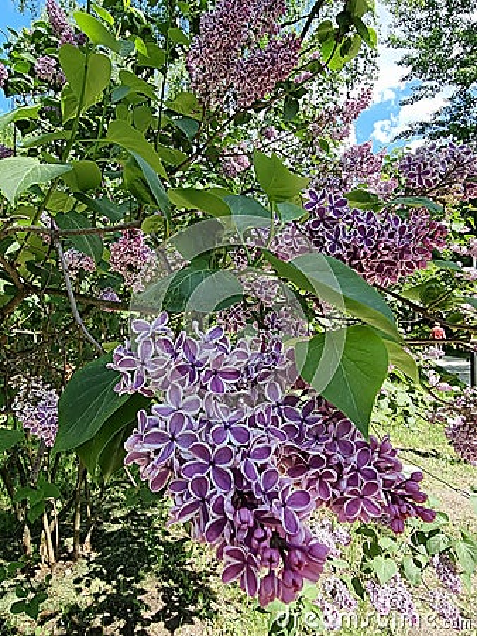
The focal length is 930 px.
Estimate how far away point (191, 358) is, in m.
0.439
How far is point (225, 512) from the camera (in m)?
0.413
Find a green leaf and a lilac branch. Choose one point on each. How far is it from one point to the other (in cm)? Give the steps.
Green leaf: pixel (337, 289), depth ~ 42.0 cm
Lilac branch: pixel (72, 298), depth ~ 62.4 cm
Offset in the image plane ~ 15.6 cm
Depth offset = 62.4 - 42.0 = 20.4 cm
Straight-line distance = sqrt(offset in the image plane**2 + depth offset**2) = sqrt(15.6**2 + 20.4**2) = 25.7 cm
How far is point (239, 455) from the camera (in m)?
0.418
